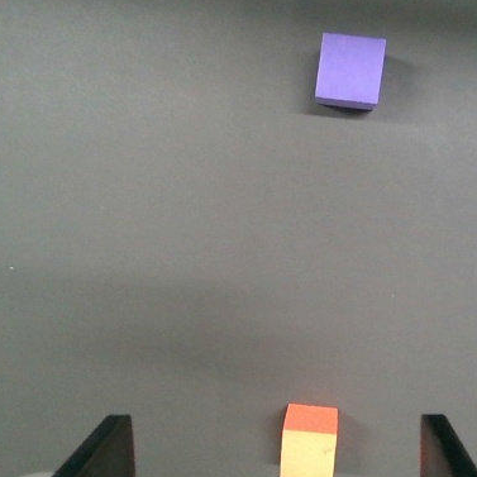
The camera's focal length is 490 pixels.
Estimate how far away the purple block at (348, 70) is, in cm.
45.9
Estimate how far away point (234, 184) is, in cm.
55.9
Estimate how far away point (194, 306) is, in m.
0.590
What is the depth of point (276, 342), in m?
0.590
